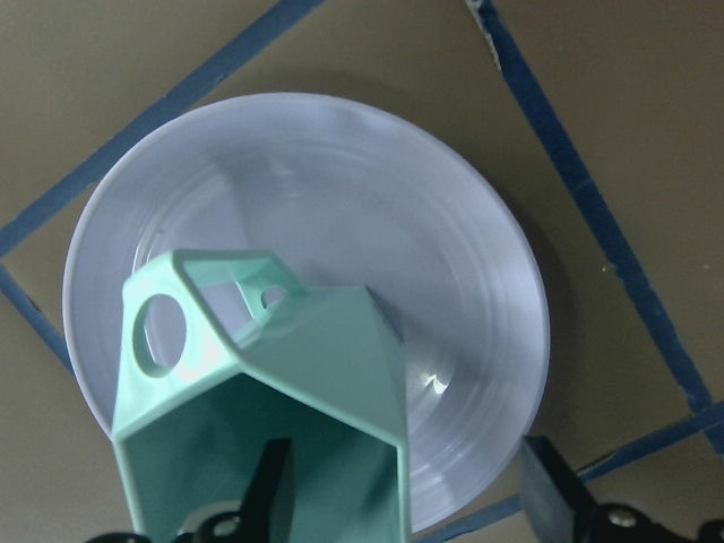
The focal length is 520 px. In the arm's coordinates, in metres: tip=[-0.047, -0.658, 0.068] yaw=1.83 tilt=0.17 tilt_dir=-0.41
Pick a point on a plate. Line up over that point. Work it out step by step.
Plate: pixel (328, 181)
Going straight down, the gripper lands at: (405, 461)
Offset right in the image ≈ -0.033 m
Offset up in the image ≈ 0.080 m
Image right, in the arm's axes = (cos(yaw), sin(yaw)) = (cos(1.83), sin(1.83)) = (-0.256, 0.967)
Image up, in the arm's axes = (-sin(yaw), cos(yaw)) = (-0.967, -0.256)
Move = offset right · image right + offset up · image up = -0.033 · (-0.256, 0.967) + 0.080 · (-0.967, -0.256) = (-0.069, -0.052) m
New position = tip + move = (-0.047, -0.658) + (-0.069, -0.052) = (-0.116, -0.710) m
Length of the move = √((-0.069)² + (-0.052)²) = 0.086 m
Lined up before moving (within 0.02 m)? 0.086 ≥ 0.02, so no
